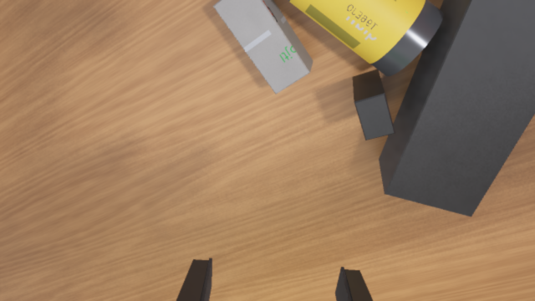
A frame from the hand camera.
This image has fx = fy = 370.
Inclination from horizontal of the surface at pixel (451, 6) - 90°
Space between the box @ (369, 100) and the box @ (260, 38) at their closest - 33 mm
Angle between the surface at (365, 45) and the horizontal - 38°
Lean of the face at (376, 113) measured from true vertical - 90°
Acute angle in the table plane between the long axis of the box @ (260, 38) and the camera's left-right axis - 54°
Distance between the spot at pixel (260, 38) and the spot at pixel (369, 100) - 86 mm
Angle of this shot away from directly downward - 30°
